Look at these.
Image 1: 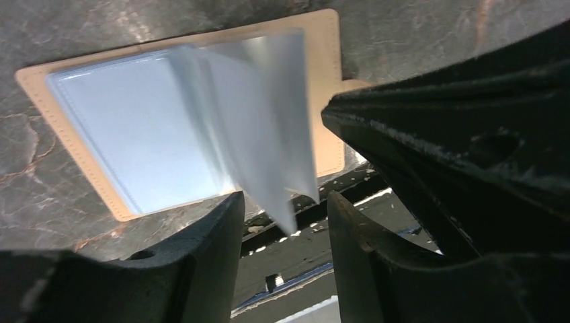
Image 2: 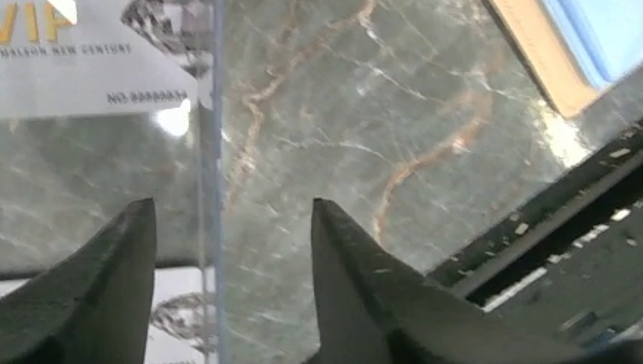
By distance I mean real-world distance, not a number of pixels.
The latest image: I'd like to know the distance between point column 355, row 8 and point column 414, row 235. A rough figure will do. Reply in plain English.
Measured point to point, point column 355, row 8 and point column 414, row 235 are 100mm apart.

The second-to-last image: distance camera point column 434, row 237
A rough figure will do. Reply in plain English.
The estimated depth of point column 434, row 237 from the camera is 103mm.

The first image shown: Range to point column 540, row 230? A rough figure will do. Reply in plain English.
From the lens, point column 540, row 230 is about 57mm away.

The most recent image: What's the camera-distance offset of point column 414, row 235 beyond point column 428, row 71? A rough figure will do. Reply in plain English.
The additional distance from the camera to point column 414, row 235, beyond point column 428, row 71, is 36mm.

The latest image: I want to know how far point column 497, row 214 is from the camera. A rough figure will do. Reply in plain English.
Point column 497, row 214 is at a depth of 274mm.

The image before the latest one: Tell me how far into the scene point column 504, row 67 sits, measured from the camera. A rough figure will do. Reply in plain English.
Relative to the camera, point column 504, row 67 sits at a depth of 65mm.

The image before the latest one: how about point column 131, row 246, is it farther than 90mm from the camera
yep

